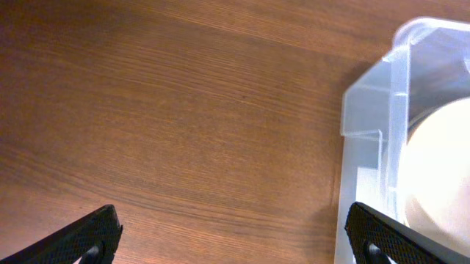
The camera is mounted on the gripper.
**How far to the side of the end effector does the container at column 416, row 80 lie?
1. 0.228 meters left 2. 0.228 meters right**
2

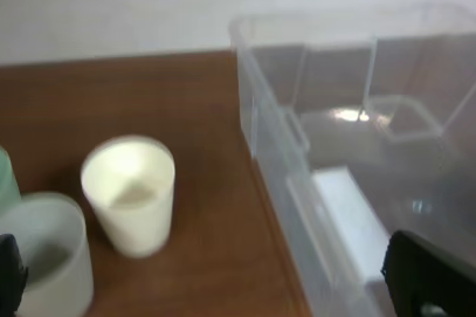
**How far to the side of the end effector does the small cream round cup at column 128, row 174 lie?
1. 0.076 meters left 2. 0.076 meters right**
1

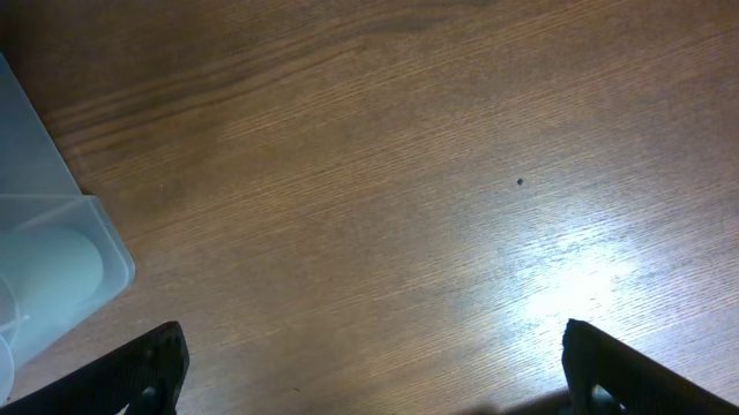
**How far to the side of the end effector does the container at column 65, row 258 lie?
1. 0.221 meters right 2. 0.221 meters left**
2

